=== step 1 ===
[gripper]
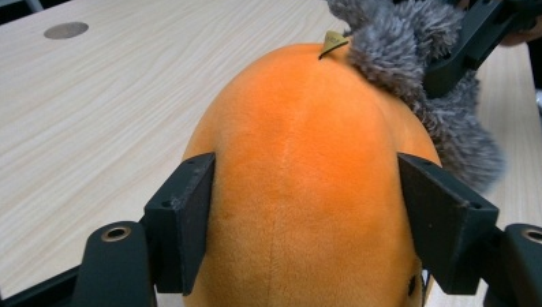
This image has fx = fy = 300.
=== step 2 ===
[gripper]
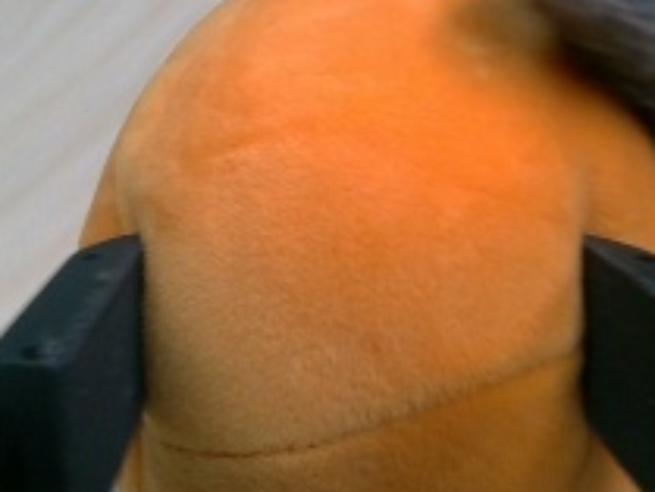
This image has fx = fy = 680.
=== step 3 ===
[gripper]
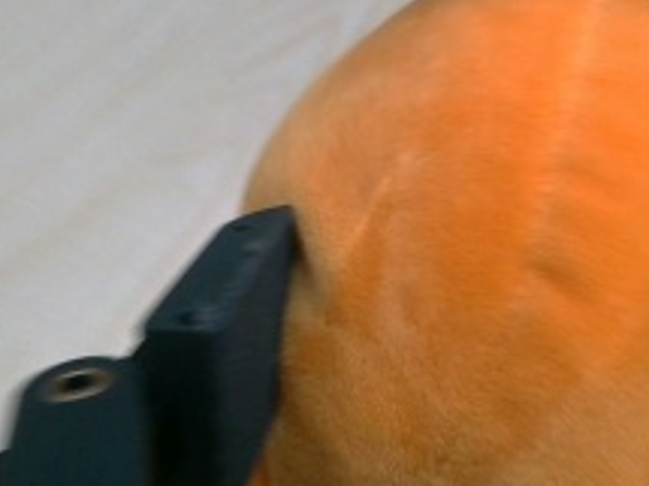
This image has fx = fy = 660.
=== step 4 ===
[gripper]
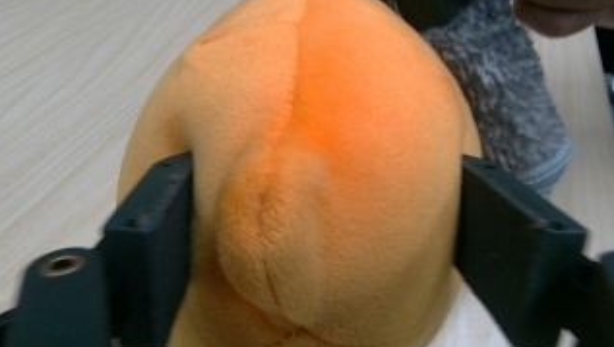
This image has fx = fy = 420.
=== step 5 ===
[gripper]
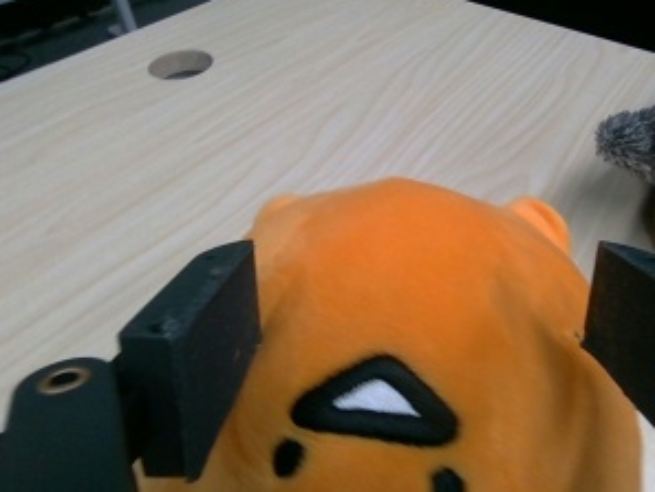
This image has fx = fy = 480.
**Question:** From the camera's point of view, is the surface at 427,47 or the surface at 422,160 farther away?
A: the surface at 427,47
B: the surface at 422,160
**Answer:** A

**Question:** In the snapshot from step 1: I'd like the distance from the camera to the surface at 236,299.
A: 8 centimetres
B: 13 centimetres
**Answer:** A

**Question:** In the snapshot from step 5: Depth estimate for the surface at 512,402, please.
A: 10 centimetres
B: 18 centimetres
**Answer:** A

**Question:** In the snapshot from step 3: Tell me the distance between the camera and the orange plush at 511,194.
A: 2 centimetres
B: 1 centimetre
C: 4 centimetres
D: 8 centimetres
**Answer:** D

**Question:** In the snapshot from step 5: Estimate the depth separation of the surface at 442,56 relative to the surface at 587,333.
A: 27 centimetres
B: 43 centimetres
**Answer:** A

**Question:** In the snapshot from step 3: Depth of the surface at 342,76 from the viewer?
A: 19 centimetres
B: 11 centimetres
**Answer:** B

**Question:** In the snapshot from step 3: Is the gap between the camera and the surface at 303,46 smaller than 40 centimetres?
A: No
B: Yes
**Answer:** B

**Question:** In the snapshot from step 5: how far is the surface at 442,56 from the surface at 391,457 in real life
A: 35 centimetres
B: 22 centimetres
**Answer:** A

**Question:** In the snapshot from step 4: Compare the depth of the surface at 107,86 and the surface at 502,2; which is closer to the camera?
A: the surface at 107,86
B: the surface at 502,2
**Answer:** B

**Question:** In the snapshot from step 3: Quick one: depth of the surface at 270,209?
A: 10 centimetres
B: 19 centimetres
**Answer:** A

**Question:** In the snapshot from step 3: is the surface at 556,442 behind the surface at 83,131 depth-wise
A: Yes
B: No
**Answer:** B

